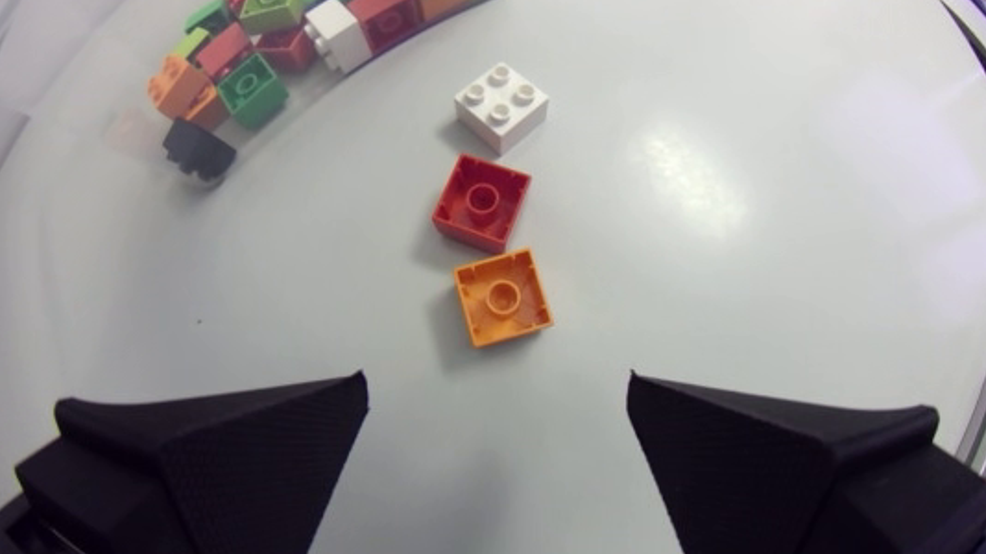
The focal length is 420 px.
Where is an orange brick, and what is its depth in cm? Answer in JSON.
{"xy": [499, 287], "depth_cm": 16.2}
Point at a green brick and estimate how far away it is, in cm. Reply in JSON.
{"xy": [252, 93], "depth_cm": 16.3}
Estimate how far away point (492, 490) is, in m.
0.17
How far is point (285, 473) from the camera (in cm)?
6.2
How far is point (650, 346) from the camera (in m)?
0.17
